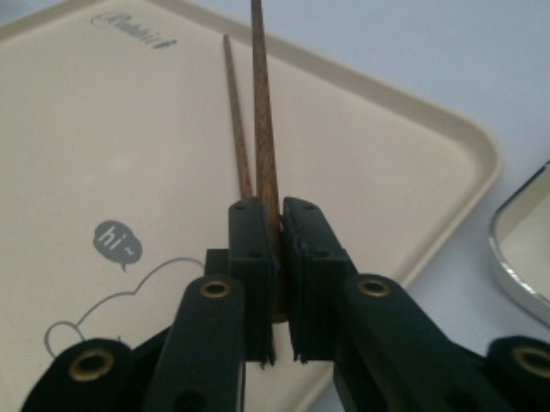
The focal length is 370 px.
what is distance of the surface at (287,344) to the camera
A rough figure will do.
14 centimeters
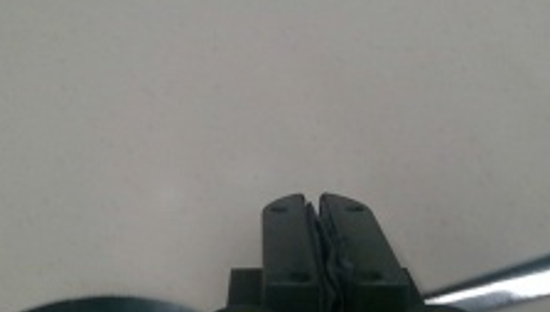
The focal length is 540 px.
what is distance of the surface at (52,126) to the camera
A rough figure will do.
14 centimeters
